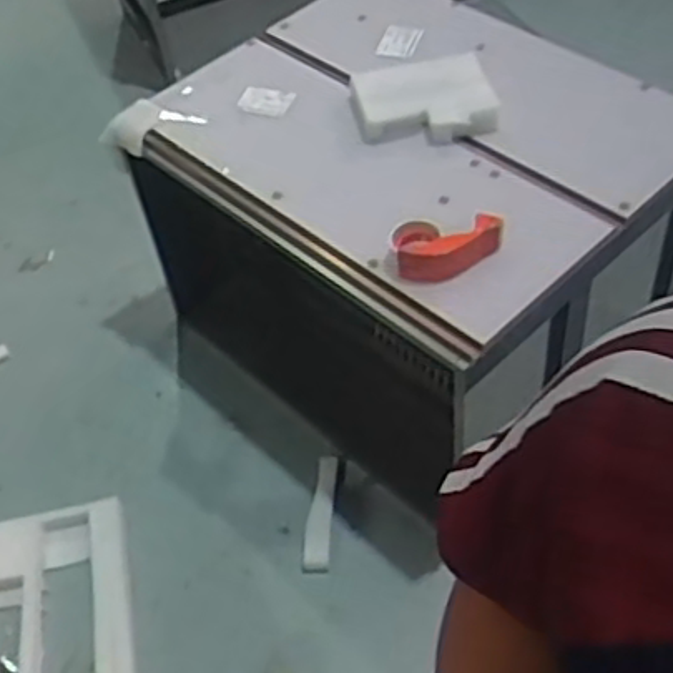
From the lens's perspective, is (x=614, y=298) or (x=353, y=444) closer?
(x=614, y=298)

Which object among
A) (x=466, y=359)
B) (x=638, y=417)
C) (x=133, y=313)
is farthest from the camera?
(x=133, y=313)

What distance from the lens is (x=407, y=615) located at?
5.521 feet

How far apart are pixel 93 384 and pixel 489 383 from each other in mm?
945

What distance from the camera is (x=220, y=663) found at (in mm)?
1638

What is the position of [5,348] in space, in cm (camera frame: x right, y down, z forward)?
(-75.5, 2.6, 217.1)

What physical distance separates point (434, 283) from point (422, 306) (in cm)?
4.0

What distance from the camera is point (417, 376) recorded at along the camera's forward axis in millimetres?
1921

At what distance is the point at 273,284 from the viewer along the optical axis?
80.75 inches

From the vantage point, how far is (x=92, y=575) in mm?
1778

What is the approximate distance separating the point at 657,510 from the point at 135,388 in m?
1.856

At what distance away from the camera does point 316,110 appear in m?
1.691

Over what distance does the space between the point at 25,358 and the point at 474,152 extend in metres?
1.158

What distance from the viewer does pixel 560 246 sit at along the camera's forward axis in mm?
1439

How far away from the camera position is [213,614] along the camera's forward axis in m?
1.700

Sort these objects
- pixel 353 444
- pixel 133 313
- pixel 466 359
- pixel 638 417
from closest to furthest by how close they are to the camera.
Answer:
1. pixel 638 417
2. pixel 466 359
3. pixel 353 444
4. pixel 133 313

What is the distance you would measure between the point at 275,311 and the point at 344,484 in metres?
0.421

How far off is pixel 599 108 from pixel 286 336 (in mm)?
784

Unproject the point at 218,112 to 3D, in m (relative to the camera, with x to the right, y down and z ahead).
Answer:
(-0.217, -0.412, 1.739)

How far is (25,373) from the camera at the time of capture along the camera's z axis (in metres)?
2.138

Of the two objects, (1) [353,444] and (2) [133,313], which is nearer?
(1) [353,444]

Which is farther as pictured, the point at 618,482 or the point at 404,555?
the point at 404,555

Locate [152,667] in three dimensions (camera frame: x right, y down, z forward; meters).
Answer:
(-0.317, 0.569, 1.640)
